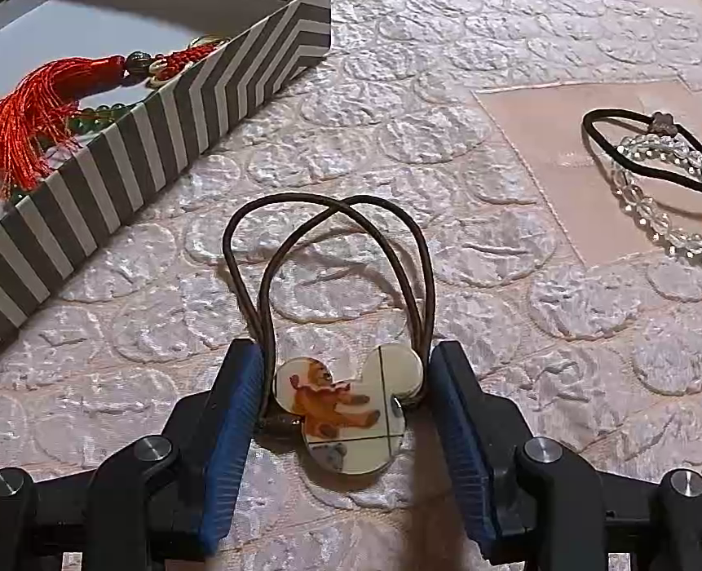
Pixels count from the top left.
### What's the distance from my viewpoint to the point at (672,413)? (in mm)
Depth: 118 millimeters.

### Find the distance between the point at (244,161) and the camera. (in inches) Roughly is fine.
The point at (244,161) sits about 7 inches away.

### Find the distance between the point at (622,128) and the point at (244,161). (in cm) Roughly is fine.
I'd say 16 centimeters.

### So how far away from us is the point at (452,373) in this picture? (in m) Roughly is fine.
It's about 0.11 meters away.

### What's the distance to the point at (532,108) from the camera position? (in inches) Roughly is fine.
I'd say 7 inches.

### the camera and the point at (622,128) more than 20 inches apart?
no

